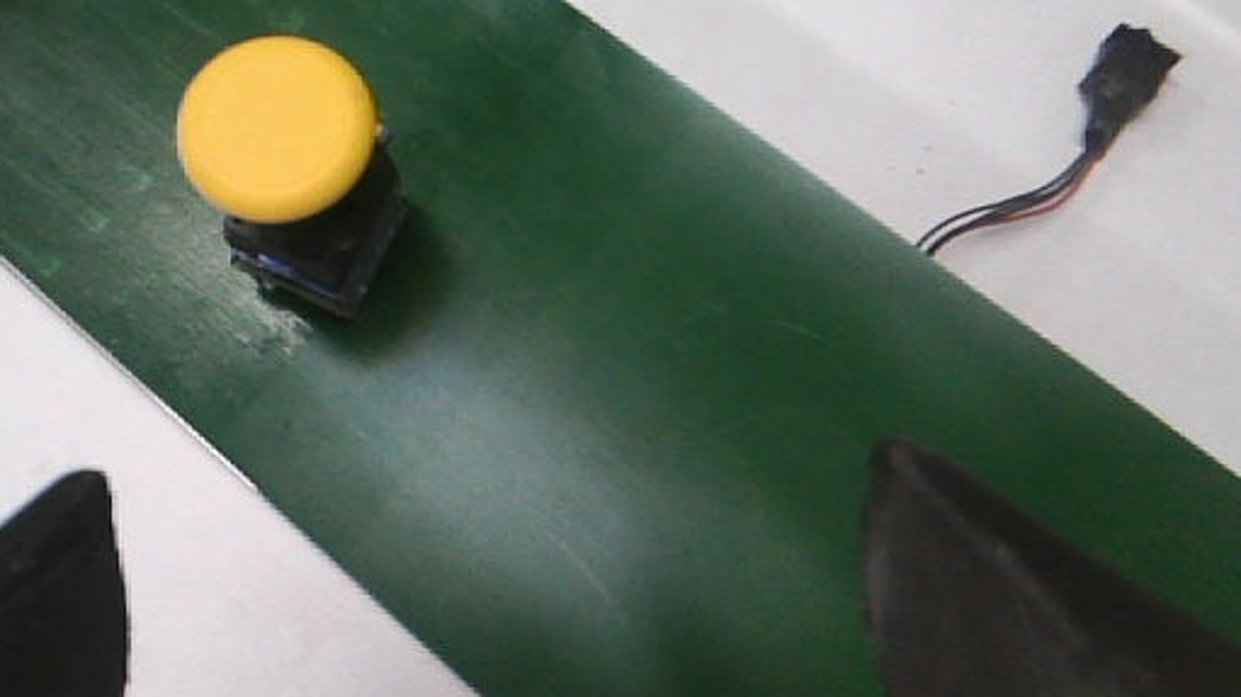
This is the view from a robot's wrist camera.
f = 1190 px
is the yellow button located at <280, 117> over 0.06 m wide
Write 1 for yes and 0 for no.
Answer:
0
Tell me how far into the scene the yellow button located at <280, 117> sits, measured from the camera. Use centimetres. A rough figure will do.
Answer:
23
